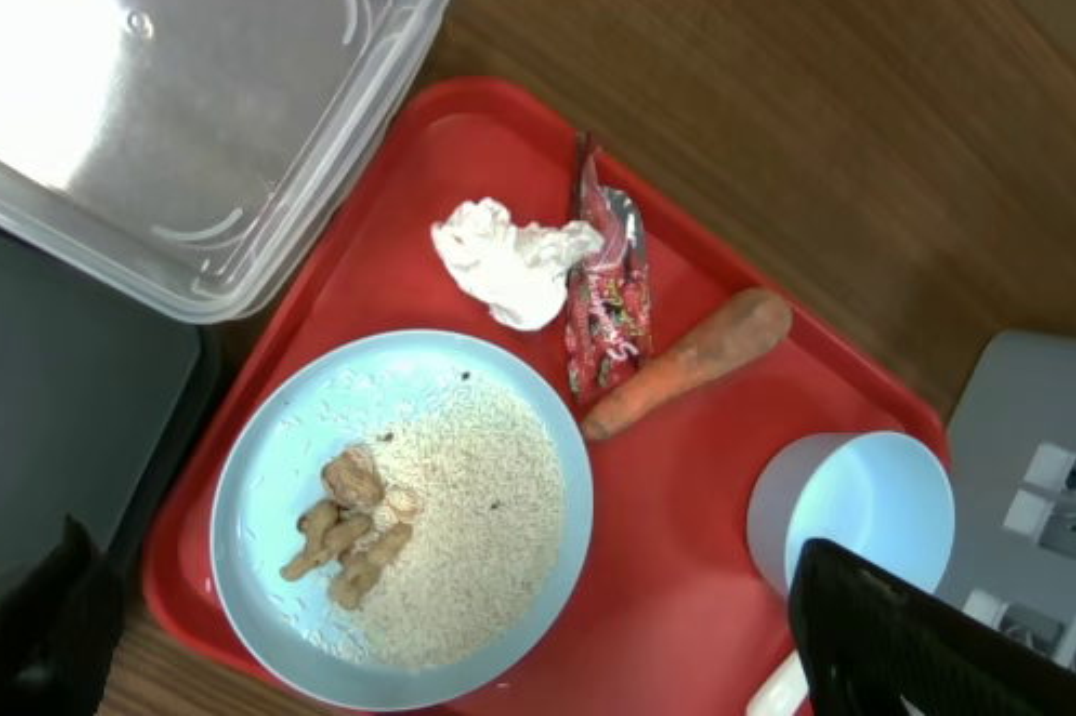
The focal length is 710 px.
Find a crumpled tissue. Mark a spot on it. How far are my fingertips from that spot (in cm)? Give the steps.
Where the fingertips would meet: pixel (448, 578), depth: about 9.5 cm
Crumpled tissue: pixel (499, 262), depth: about 32.7 cm
Forward = object depth - fingertip depth = 32.7 - 9.5 = 23.2 cm
Right of the fingertips: about 2.1 cm
Down from the fingertips: about -6.5 cm
Total distance = sqrt(forward^2 + right^2 + down^2) = sqrt(23.2^2 + 2.1^2 + (-6.5)^2) = 24.2 cm
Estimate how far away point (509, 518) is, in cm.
36.0
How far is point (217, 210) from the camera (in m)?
0.312
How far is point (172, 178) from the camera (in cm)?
30.6
